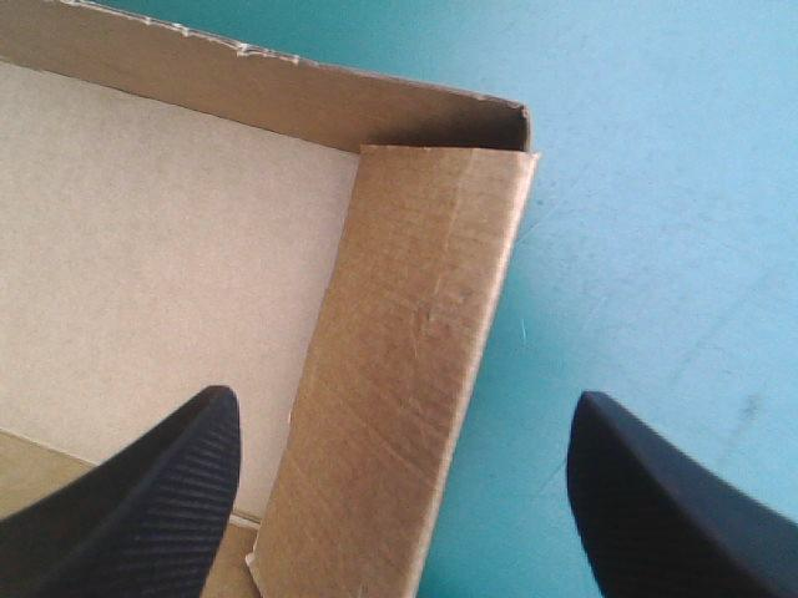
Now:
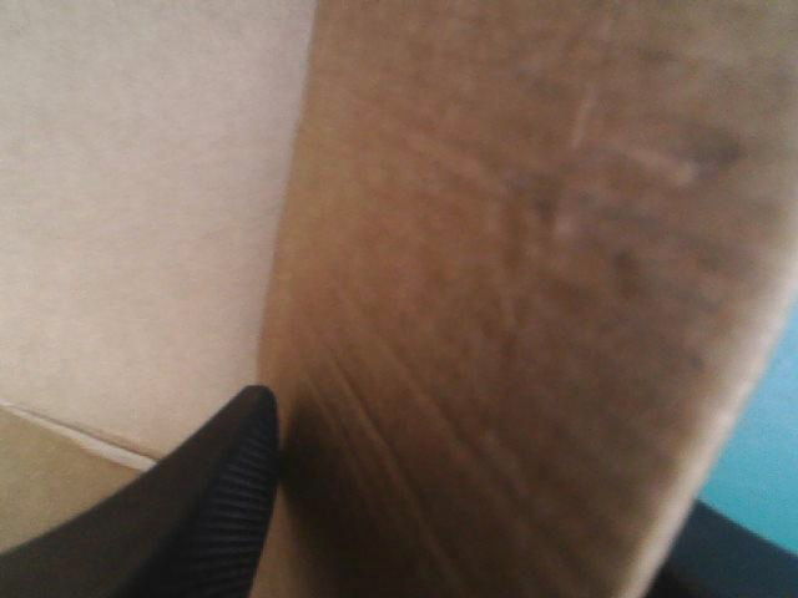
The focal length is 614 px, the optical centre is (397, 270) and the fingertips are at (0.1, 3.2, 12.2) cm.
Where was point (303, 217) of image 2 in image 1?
[327, 334]
